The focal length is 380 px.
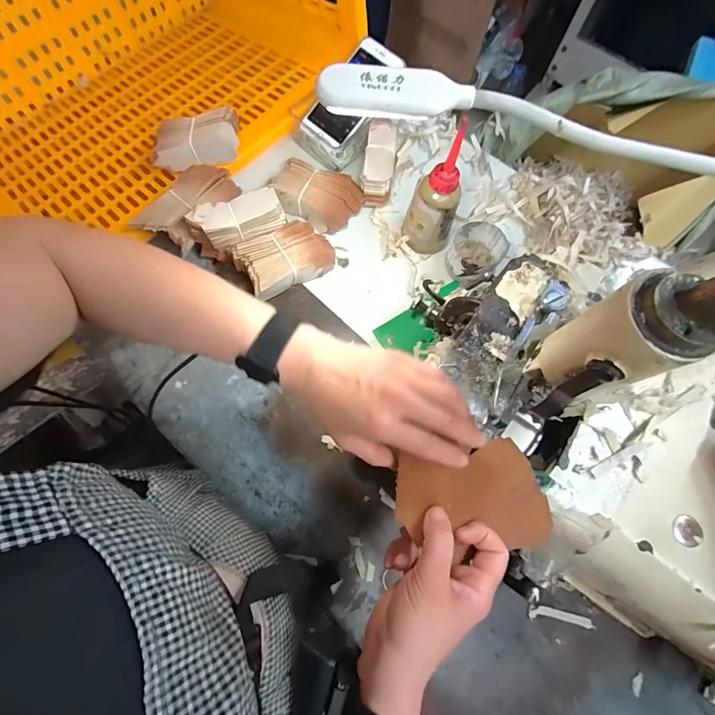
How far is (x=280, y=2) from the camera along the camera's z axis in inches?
24.89

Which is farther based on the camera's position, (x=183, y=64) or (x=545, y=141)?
(x=545, y=141)

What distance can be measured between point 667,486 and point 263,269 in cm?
45.9

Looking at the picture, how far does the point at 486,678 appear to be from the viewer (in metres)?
0.389

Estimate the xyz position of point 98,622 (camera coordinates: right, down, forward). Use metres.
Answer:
(-0.109, 0.111, 0.158)

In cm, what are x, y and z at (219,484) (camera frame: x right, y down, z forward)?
(-15.9, 14.7, 43.5)

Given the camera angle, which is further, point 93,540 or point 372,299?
point 372,299

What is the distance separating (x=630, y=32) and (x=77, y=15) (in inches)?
59.11

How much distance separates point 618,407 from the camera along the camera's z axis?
13.27 inches

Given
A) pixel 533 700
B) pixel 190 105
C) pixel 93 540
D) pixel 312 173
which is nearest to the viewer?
pixel 93 540

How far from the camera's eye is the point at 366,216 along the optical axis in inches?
21.31

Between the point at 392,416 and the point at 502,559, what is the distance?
0.451 feet

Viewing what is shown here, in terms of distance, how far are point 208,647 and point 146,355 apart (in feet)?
1.239

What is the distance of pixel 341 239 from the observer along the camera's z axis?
0.536 meters

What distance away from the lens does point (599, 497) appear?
0.312 metres

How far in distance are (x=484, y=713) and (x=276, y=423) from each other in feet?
1.199

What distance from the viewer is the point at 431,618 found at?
25.0 centimetres

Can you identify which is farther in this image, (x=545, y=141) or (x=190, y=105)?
(x=545, y=141)

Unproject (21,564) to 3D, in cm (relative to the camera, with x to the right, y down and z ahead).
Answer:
(-13.8, 8.5, 15.4)

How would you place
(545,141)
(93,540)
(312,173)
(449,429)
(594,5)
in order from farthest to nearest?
(594,5), (545,141), (312,173), (449,429), (93,540)

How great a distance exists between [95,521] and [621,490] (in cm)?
37.3

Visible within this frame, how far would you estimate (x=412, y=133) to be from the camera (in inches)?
22.71

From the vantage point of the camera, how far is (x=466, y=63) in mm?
1361
